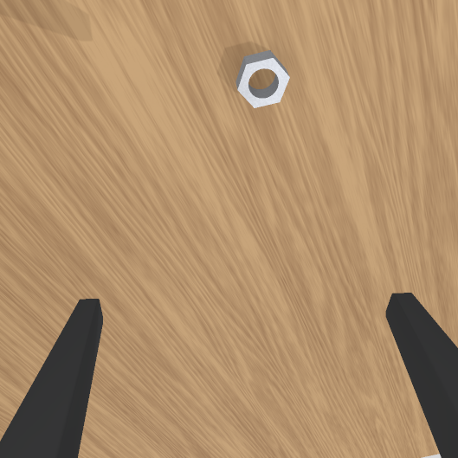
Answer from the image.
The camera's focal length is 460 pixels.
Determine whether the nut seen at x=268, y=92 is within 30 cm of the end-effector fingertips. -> yes
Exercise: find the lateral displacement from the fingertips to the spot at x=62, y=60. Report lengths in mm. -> 69 to the left
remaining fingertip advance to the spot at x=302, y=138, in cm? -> 11
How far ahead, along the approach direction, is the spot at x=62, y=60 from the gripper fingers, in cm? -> 11
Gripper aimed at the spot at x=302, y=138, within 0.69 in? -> no
